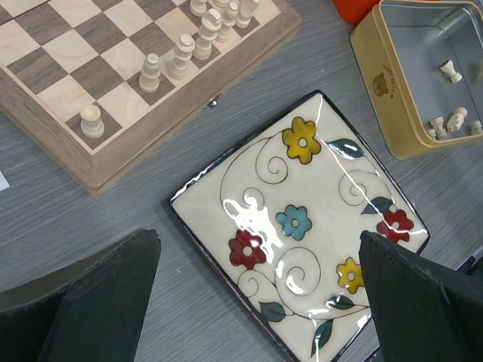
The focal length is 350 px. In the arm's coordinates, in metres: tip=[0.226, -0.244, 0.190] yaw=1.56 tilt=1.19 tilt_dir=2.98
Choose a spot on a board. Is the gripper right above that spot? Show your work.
Board: at (71, 52)
Spot straight below the gripper: (188, 269)
Error right in the image ≈ -0.113 m
Error up in the image ≈ 0.170 m
Image right, in the arm's axes = (cos(yaw), sin(yaw)) = (cos(1.56), sin(1.56)) = (0.011, 1.000)
Image up, in the arm's axes = (-sin(yaw), cos(yaw)) = (-1.000, 0.011)
Move = error right × image right + error up × image up = -0.113 × (0.011, 1.000) + 0.170 × (-1.000, 0.011) = (-0.171, -0.111) m
Target = tip + move = (0.226, -0.244) + (-0.171, -0.111) = (0.055, -0.355) m
Distance to move = √((-0.171)² + (-0.111)²) = 0.204 m
Lined up (within 0.02 m)? 0.204 ≥ 0.02, so no
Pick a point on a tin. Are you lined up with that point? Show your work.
Tin: at (371, 87)
Spot straight below the gripper: (188, 269)
Error right in the image ≈ 0.207 m
Error up in the image ≈ 0.224 m
Image right, in the arm's axes = (cos(yaw), sin(yaw)) = (cos(1.56), sin(1.56)) = (0.011, 1.000)
Image up, in the arm's axes = (-sin(yaw), cos(yaw)) = (-1.000, 0.011)
Move = error right × image right + error up × image up = 0.207 × (0.011, 1.000) + 0.224 × (-1.000, 0.011) = (-0.222, 0.209) m
Target = tip + move = (0.226, -0.244) + (-0.222, 0.209) = (0.004, -0.035) m
Distance to move = √((-0.222)² + 0.209²) = 0.305 m
Lined up (within 0.02 m)? 0.305 ≥ 0.02, so no
